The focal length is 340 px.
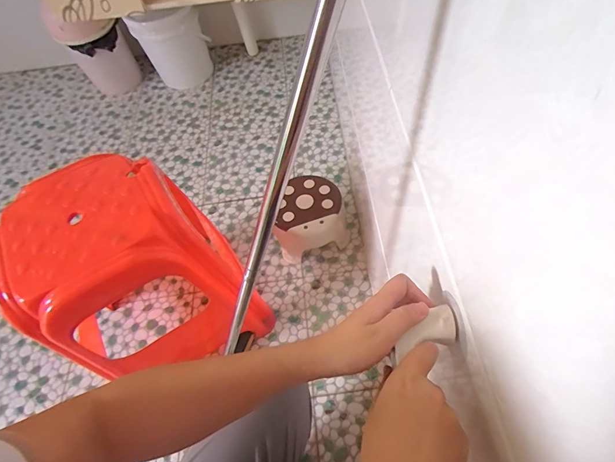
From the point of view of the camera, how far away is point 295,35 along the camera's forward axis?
160.9 centimetres

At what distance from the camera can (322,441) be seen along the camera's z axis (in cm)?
73.2

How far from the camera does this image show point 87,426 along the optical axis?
278mm

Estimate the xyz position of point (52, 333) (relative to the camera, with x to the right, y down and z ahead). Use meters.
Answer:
(-0.376, 0.153, 0.530)

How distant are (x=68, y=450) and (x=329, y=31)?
36.0 cm

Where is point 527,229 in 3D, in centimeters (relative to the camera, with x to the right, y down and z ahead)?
(65.9, -0.3, 97.4)

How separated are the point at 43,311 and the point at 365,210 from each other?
0.769m

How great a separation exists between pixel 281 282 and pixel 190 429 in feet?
2.120

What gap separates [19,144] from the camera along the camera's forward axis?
139.7cm

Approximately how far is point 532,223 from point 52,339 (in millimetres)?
1158

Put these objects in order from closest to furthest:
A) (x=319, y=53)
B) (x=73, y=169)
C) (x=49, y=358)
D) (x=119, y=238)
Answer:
(x=319, y=53) < (x=119, y=238) < (x=73, y=169) < (x=49, y=358)

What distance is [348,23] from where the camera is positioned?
1485 mm

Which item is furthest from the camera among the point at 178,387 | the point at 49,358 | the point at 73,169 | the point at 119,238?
the point at 49,358

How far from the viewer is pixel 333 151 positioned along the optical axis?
119.2 cm

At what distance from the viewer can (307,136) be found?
1.245m

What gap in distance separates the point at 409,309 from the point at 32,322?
1.863ft

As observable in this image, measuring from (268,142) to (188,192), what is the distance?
0.331 meters

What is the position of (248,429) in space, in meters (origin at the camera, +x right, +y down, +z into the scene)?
(-0.086, 0.291, 0.502)

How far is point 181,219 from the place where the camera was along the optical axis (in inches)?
23.03

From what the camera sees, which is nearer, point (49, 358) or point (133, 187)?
point (133, 187)

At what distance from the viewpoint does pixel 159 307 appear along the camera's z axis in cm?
95.8

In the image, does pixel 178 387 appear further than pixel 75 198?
No

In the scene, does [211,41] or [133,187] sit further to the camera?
[211,41]
